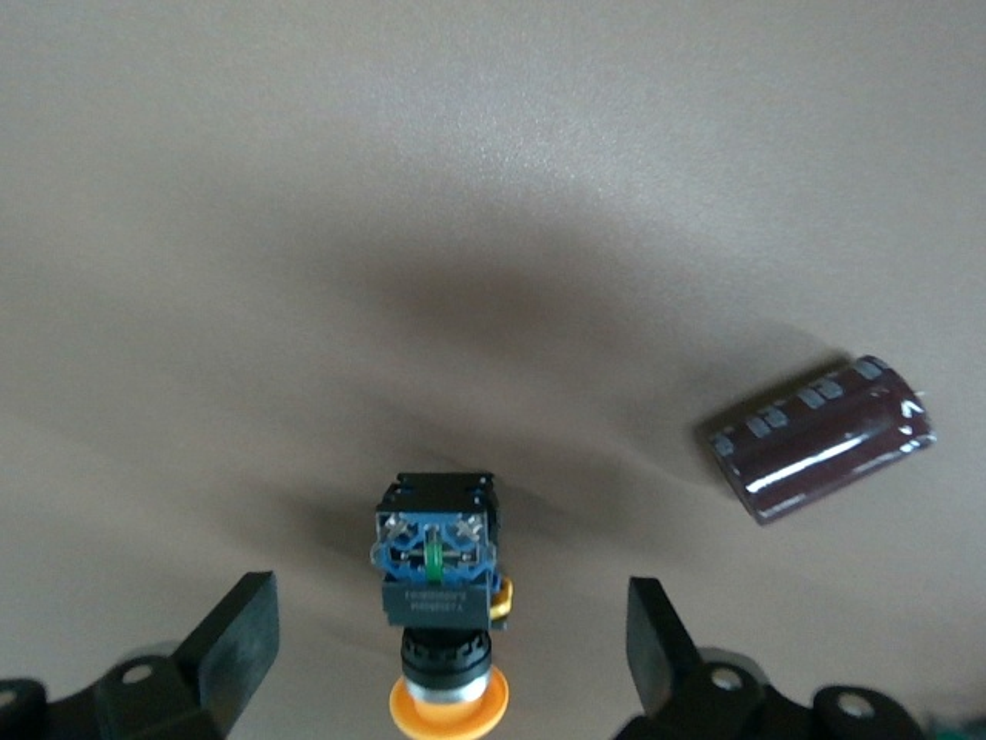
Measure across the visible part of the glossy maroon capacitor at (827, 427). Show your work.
Actual size ≈ 5.3 cm
Opposite edges: (725, 477), (911, 388)
Size in the image = √((911 - 725)² + (477 - 388)²) = 206 px
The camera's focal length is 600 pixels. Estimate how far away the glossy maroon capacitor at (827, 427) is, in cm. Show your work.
Depth = focal length · actual size / size in the image = 600 · 5.3 / 206 = 15.4 cm
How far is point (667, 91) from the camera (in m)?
0.164
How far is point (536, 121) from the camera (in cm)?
16.8
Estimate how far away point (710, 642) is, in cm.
20.6
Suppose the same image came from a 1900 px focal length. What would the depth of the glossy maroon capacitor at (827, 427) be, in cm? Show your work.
Depth = focal length · actual size / size in the image = 1900 · 5.3 / 206 = 48.9 cm
